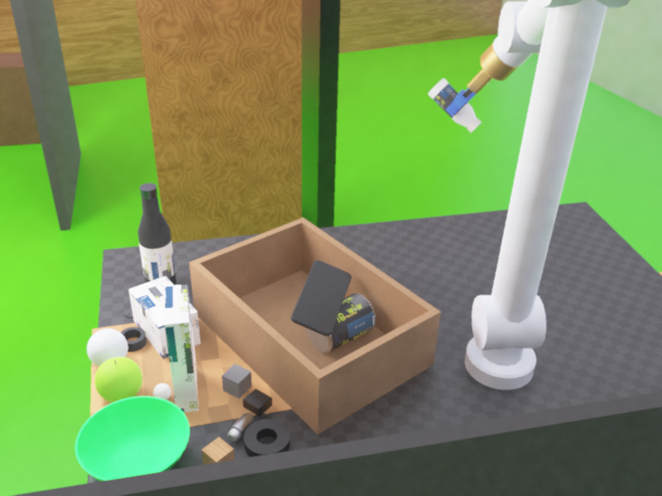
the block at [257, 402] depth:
1.2 m
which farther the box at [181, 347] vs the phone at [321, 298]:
the phone
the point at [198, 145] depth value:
2.4 m
